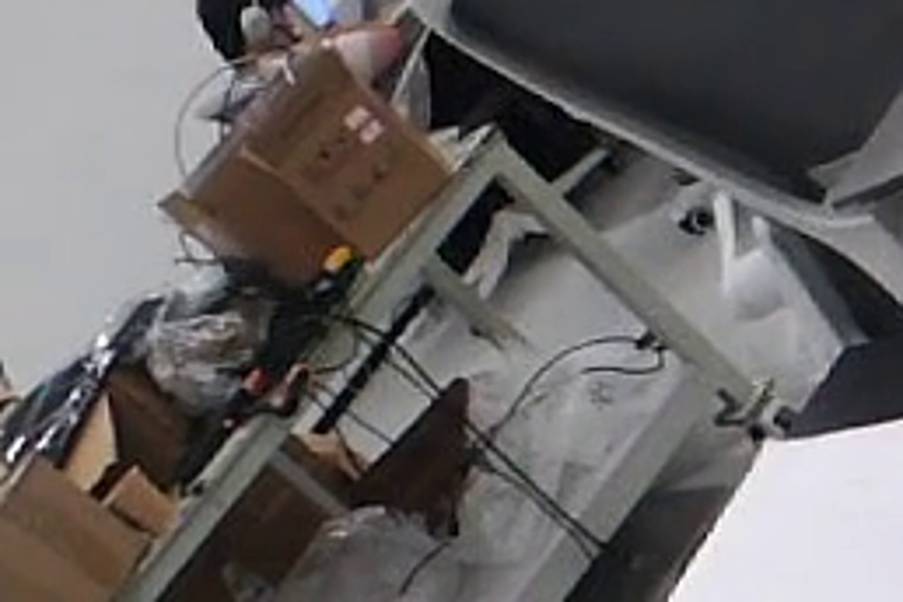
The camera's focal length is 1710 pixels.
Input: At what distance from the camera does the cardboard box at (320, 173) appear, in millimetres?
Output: About 2200 mm.
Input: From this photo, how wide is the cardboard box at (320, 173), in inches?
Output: About 9.6 in across.
